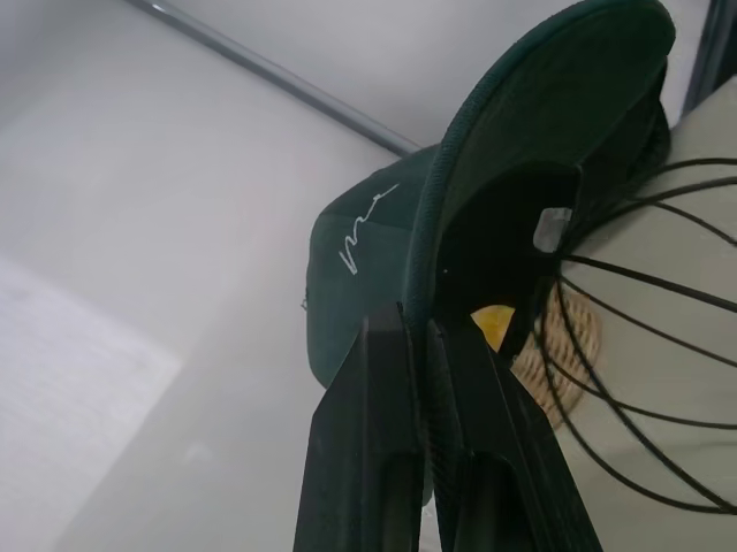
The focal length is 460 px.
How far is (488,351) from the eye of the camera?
7.6 centimetres

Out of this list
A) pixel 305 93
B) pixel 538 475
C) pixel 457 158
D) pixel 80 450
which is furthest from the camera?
pixel 305 93

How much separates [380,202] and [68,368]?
71.9cm

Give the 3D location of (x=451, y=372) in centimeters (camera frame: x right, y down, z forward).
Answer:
(1.3, 1.5, 7.1)

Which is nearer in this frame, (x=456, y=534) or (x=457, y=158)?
(x=456, y=534)

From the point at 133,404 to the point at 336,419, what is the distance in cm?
73.6

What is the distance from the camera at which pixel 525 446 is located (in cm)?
6.2

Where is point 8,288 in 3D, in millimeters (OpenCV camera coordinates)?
(-561, 16, 697)

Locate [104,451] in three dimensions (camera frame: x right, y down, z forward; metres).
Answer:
(-0.387, 0.255, 0.657)

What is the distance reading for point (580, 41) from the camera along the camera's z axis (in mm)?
93

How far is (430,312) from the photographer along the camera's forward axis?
3.44 inches

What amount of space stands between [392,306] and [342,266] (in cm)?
8.0

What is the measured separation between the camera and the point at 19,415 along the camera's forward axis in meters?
0.647

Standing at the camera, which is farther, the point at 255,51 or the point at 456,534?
the point at 255,51

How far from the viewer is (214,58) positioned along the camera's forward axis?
90.7cm

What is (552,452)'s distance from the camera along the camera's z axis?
0.064 metres

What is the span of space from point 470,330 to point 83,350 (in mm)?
776

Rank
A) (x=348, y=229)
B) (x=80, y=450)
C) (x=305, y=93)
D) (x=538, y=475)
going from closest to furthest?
(x=538, y=475) → (x=348, y=229) → (x=80, y=450) → (x=305, y=93)

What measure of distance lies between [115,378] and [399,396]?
29.72 inches

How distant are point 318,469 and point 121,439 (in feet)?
2.415

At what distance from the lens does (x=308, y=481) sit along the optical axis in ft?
0.206

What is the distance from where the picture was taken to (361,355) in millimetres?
75
